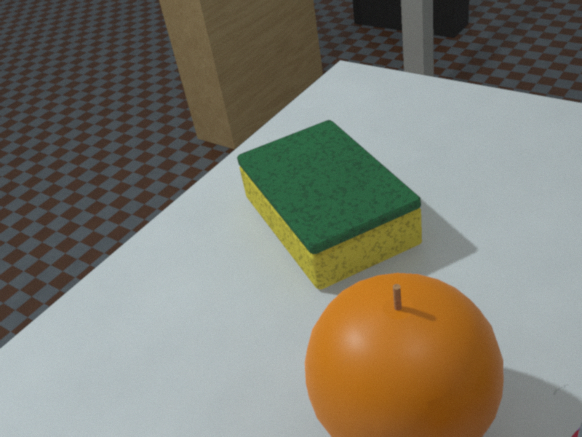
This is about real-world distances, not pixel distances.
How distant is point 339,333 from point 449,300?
0.040 metres

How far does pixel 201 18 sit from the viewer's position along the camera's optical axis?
1.832 m

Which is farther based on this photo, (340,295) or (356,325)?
(340,295)

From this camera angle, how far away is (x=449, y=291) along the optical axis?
0.232 m

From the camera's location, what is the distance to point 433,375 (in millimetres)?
209

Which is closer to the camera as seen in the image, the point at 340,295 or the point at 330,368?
the point at 330,368

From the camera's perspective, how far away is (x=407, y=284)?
0.233 m

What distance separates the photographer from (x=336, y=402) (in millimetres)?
220

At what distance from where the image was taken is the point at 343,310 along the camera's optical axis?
0.231 metres

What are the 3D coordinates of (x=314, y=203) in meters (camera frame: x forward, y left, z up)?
(0.330, -0.012, 0.007)

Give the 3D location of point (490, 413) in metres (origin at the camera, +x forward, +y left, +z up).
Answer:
(0.221, -0.067, -0.065)

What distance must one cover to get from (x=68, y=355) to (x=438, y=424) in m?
0.188

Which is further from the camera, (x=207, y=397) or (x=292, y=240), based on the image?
(x=292, y=240)

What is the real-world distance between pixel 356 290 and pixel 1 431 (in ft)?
0.564

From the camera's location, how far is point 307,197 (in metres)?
0.335

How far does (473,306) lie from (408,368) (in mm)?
40

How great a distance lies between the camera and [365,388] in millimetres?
213
